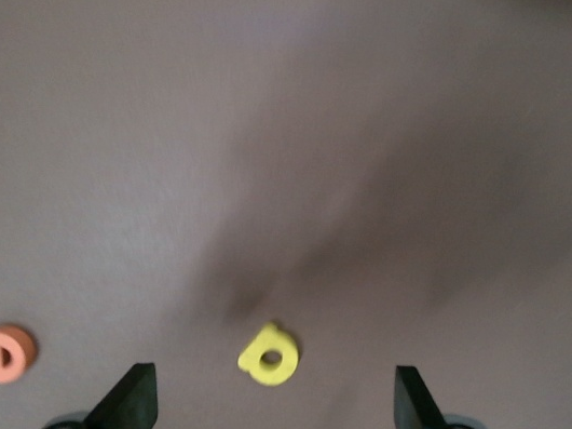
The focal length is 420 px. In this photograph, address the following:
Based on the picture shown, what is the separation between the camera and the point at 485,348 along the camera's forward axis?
0.664 feet

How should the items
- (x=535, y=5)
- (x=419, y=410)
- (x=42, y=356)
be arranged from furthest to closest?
(x=42, y=356) > (x=535, y=5) > (x=419, y=410)

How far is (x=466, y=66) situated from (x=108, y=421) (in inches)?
7.58

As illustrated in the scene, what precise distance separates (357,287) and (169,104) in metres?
0.121

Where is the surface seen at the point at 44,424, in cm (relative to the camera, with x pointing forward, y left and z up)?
(21.1, 12.1, -10.5)

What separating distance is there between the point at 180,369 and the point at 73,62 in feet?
0.490

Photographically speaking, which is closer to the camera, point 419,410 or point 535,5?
point 419,410

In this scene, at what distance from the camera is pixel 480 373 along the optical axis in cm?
20.4

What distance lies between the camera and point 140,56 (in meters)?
0.187

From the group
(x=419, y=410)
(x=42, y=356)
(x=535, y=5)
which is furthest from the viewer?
(x=42, y=356)

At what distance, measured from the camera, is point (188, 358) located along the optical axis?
20.5 cm

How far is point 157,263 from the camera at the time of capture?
199mm

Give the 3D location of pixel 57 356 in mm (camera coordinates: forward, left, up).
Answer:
(206, 111, -69)

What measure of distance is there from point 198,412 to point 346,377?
77 millimetres

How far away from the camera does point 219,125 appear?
190 mm

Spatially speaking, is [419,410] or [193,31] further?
[193,31]

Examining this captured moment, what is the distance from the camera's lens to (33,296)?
20.2 cm

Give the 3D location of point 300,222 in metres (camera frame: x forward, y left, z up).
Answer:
(0.195, -0.007, -0.004)

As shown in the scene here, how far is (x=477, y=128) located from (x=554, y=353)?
12.2cm

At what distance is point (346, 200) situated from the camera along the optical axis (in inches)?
7.62

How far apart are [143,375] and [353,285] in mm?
101

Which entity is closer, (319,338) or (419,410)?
(419,410)

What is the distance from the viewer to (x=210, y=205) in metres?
0.195
